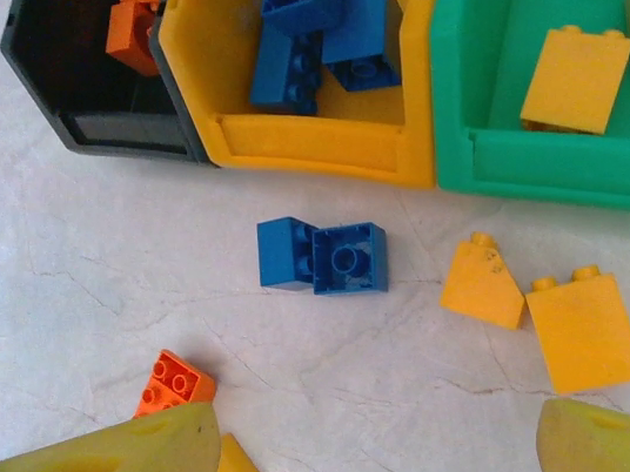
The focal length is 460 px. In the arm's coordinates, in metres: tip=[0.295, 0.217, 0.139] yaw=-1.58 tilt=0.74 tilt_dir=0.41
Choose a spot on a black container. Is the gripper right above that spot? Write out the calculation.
Black container: pixel (69, 96)
Going straight down, the gripper lands at: (472, 381)
Error right in the image ≈ -0.224 m
Error up in the image ≈ 0.164 m
Image right, in the arm's axes = (cos(yaw), sin(yaw)) = (cos(-1.58), sin(-1.58)) = (-0.009, -1.000)
Image up, in the arm's axes = (-sin(yaw), cos(yaw)) = (1.000, -0.009)
Move = error right × image right + error up × image up = -0.224 × (-0.009, -1.000) + 0.164 × (1.000, -0.009) = (0.166, 0.223) m
New position = tip + move = (0.295, 0.217) + (0.166, 0.223) = (0.461, 0.440) m
Distance to move = √(0.166² + 0.223²) = 0.278 m
Lined up (within 0.02 m)? 0.278 ≥ 0.02, so no
